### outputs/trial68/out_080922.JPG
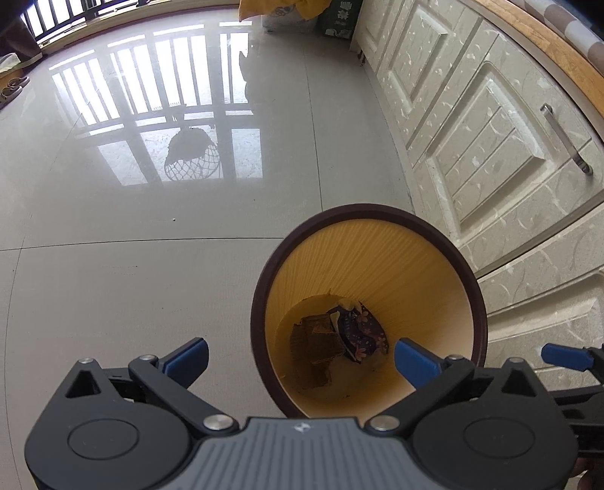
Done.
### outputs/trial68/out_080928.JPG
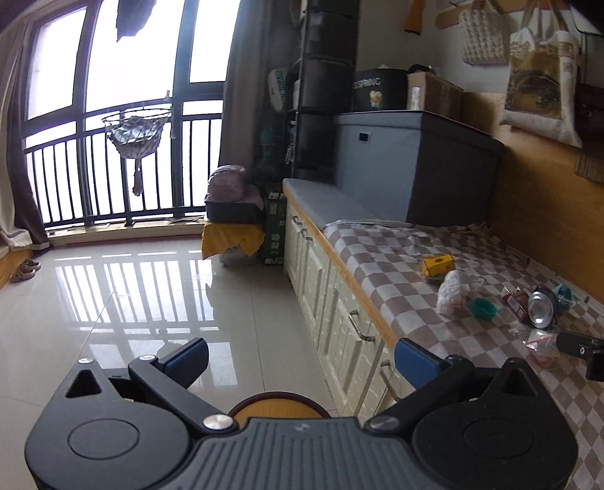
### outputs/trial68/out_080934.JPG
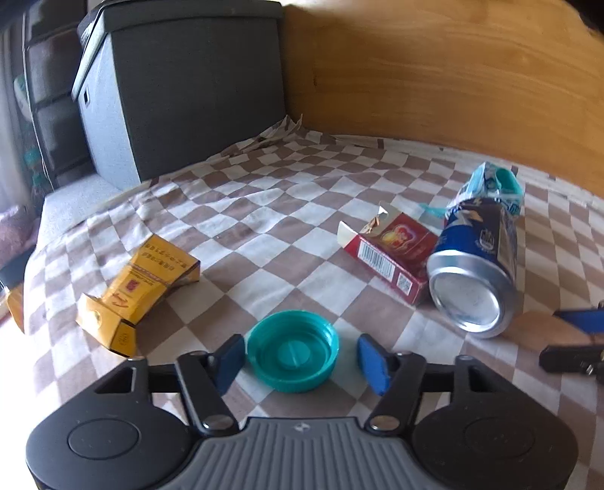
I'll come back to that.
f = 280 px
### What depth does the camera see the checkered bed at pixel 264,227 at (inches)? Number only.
11.0

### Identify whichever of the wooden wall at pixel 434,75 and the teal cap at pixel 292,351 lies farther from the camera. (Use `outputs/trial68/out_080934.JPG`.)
wooden wall

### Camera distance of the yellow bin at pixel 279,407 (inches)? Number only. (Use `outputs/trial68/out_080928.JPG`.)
24.1

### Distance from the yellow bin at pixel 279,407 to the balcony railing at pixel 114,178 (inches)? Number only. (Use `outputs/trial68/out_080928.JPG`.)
82.0

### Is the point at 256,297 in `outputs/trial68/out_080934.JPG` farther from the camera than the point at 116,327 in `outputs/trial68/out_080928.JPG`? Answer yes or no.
No

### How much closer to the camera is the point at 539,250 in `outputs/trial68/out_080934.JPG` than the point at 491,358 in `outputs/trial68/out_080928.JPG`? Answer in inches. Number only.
4.5

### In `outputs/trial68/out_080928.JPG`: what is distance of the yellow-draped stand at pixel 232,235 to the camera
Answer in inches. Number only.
58.8

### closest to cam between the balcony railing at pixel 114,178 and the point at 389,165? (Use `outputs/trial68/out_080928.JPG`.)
point at 389,165

